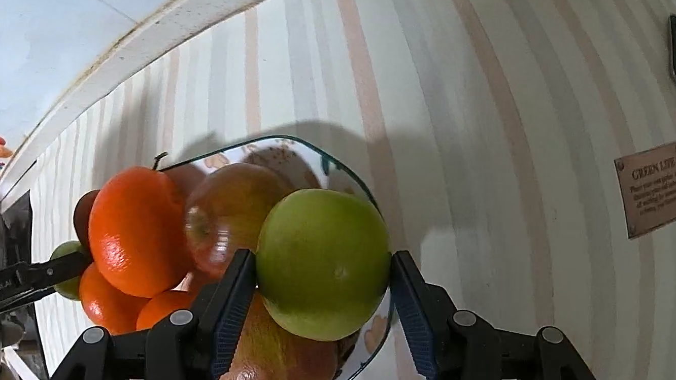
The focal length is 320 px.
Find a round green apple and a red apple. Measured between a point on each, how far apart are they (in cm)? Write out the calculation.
Round green apple: at (324, 264), depth ≈ 9.7 cm
Red apple: at (233, 218), depth ≈ 13.7 cm
Offset in the image plane ≈ 4.2 cm
Depth offset = 13.7 - 9.7 = 4.0 cm
Straight-line distance = √(offset in the image plane² + depth offset²) = √(4.2² + 4.0²) = 5.8 cm
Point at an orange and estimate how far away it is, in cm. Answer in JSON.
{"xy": [136, 233], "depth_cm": 15.7}
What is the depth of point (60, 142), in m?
0.380
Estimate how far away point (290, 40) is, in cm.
22.8
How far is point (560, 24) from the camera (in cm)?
15.1
